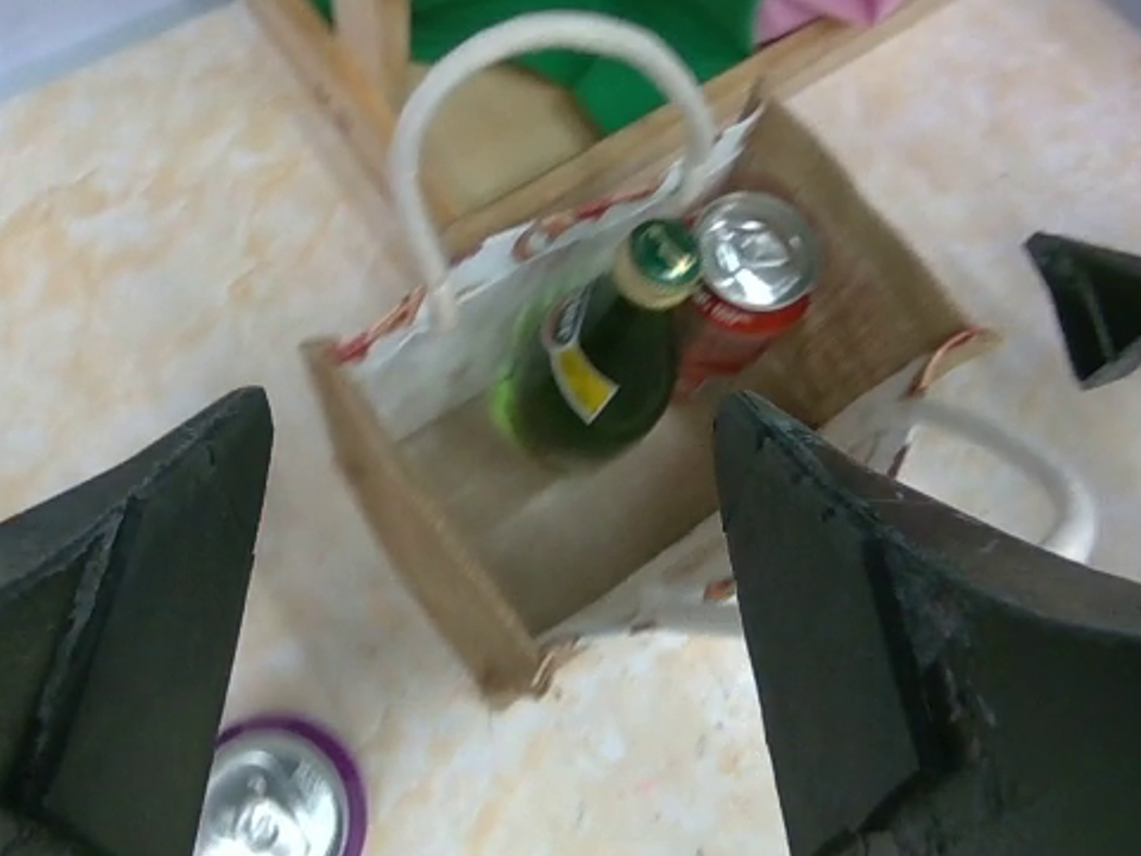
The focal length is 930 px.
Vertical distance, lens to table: 0.45 metres
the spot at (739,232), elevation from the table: 0.12 metres
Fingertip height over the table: 0.31 metres
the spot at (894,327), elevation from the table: 0.12 metres
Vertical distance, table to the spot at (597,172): 0.05 metres
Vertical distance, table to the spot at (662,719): 0.00 metres
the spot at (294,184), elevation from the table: 0.00 metres
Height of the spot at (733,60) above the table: 0.05 metres
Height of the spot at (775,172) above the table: 0.13 metres
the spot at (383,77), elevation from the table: 0.07 metres
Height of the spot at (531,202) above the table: 0.05 metres
